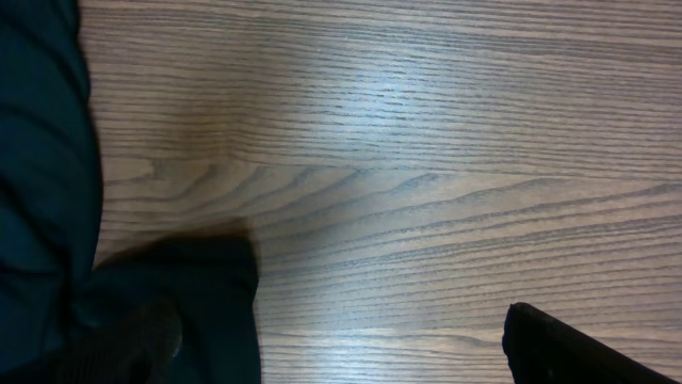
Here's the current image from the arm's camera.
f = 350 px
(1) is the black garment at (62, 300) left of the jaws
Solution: Yes.
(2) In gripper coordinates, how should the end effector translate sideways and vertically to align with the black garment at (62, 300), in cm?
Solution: Left: 17.2 centimetres / down: 8.0 centimetres.
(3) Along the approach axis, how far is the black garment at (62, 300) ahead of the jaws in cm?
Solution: 8.9 centimetres.
